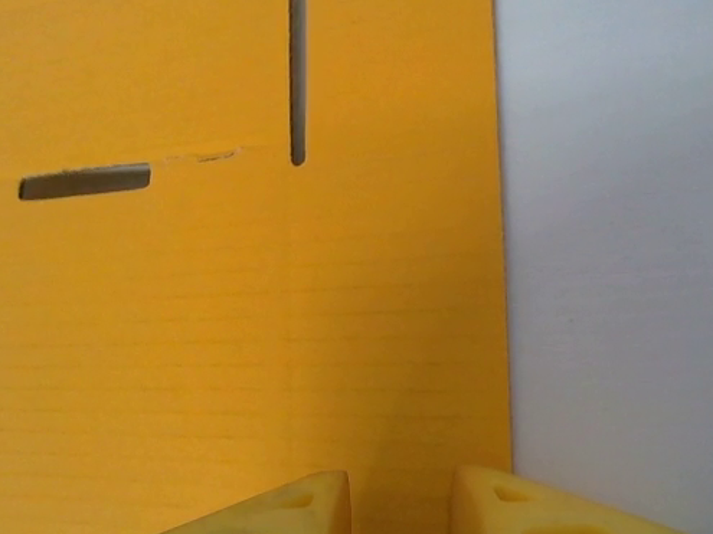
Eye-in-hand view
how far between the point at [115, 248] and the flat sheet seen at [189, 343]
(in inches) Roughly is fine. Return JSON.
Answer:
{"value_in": 1}
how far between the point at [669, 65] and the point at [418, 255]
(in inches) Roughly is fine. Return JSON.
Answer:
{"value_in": 2}
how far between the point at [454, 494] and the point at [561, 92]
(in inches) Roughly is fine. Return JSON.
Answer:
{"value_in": 3}
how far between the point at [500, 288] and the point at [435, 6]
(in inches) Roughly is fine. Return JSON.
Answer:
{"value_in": 2}
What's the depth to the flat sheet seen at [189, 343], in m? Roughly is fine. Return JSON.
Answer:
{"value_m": 0.11}
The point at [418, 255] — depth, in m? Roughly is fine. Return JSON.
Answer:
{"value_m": 0.10}
